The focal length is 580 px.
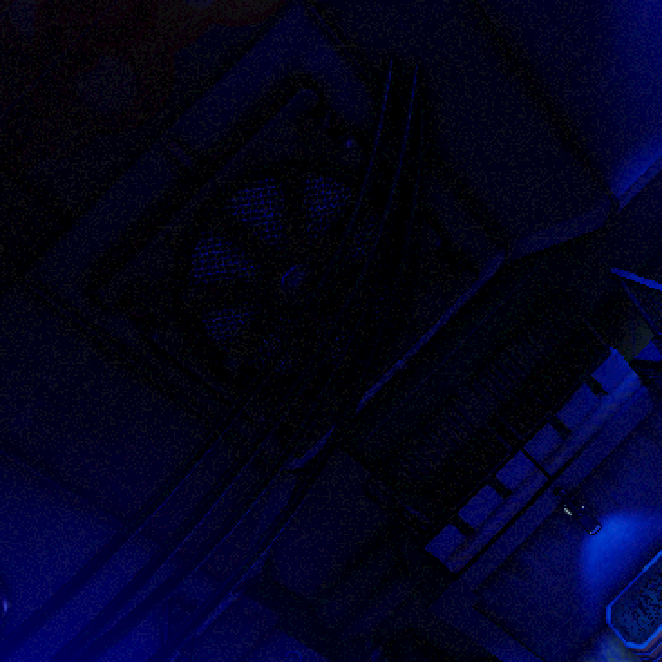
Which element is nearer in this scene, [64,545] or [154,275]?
[154,275]

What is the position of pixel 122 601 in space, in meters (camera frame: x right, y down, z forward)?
(-1.91, 2.46, 5.74)

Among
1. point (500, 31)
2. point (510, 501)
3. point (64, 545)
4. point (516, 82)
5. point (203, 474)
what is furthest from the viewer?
point (510, 501)

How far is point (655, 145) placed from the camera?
8.73m

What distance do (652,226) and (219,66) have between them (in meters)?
9.58

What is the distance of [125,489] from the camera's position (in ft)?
29.3

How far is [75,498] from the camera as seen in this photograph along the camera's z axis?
8419 mm

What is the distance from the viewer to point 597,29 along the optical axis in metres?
7.82

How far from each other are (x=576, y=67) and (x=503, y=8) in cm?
145

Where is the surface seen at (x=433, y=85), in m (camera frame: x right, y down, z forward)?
(1.57, -3.76, 8.43)

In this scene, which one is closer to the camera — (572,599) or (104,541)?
(104,541)

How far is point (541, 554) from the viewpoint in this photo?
1176cm

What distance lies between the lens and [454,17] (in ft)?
24.8

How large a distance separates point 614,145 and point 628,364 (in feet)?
14.0

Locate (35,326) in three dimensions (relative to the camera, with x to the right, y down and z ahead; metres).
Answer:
(-4.24, -0.12, 8.57)

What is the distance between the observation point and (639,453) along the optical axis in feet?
37.7

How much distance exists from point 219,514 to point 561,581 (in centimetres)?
722

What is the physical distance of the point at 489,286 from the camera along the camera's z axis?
37.9 ft

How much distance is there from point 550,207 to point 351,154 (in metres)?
3.65

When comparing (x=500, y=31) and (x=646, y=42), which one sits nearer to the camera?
(x=500, y=31)

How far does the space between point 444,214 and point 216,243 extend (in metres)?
3.94

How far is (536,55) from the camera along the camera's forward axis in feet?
25.4

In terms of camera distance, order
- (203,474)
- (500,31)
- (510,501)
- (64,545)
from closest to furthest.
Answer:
(500,31), (64,545), (203,474), (510,501)
